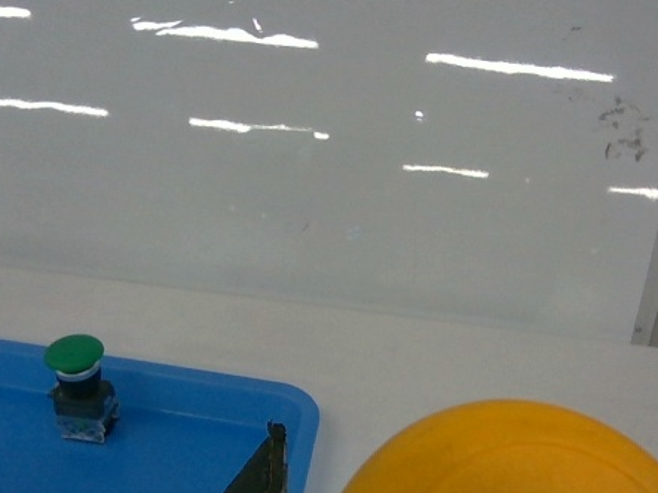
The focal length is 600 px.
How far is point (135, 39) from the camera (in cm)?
58.3
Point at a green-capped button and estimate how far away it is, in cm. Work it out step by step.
Location: (73, 354)
Edges: (45, 354), (103, 354)
Apparent size = 103 - 45 = 58 px
True size ≈ 3.8 cm
Distance = focal length * true size / apparent size = 600 * 3.8 / 58 = 39.3 cm
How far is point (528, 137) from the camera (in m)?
0.590
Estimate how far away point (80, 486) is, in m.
0.406
